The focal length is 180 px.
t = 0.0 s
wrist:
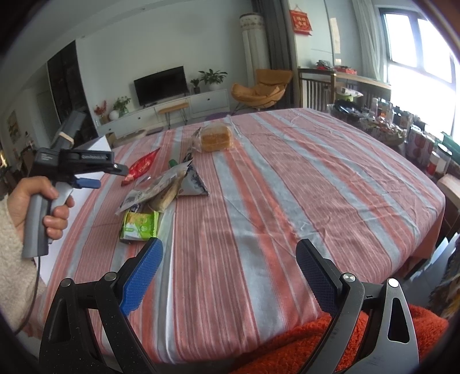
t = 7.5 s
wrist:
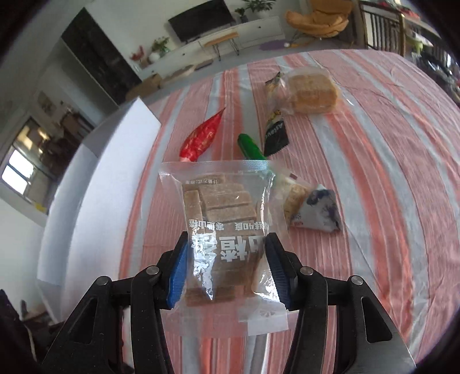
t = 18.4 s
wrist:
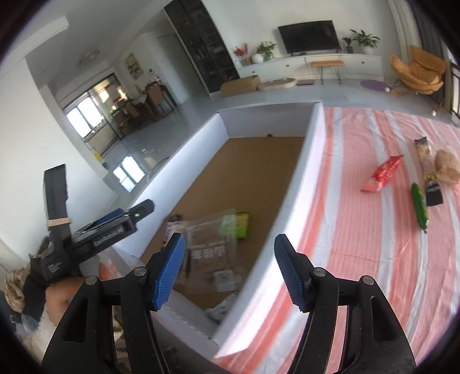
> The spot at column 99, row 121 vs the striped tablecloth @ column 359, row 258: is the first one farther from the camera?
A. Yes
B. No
A. Yes
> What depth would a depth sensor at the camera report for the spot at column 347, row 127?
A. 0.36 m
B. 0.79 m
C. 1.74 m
A. 0.36 m
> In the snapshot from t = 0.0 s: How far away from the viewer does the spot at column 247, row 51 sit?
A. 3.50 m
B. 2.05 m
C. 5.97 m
B. 2.05 m
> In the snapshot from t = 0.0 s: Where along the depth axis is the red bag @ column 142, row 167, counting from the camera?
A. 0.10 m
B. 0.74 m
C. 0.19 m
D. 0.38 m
D. 0.38 m
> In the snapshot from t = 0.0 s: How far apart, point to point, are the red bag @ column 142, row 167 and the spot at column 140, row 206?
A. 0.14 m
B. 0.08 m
A. 0.14 m
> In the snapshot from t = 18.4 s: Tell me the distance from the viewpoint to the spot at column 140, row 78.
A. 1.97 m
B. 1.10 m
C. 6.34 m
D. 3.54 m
D. 3.54 m
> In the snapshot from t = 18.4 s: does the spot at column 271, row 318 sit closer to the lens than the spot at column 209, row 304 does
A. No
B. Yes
B. Yes
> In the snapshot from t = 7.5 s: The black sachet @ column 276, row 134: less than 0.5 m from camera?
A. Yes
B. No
A. Yes
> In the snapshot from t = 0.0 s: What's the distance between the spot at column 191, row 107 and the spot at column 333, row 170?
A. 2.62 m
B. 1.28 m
A. 2.62 m
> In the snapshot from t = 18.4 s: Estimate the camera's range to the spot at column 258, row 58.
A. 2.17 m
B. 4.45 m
A. 2.17 m
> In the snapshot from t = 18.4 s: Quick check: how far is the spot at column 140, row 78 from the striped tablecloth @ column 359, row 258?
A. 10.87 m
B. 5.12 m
B. 5.12 m
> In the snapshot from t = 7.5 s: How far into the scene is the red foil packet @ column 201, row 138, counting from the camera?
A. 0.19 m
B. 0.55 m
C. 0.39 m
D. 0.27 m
D. 0.27 m
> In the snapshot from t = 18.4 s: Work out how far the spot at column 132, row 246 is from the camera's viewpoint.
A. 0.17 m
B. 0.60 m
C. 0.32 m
C. 0.32 m
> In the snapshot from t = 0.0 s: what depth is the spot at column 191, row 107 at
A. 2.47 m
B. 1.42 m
A. 2.47 m
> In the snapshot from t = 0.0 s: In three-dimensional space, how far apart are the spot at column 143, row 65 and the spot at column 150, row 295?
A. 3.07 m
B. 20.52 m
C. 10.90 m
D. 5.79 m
A. 3.07 m
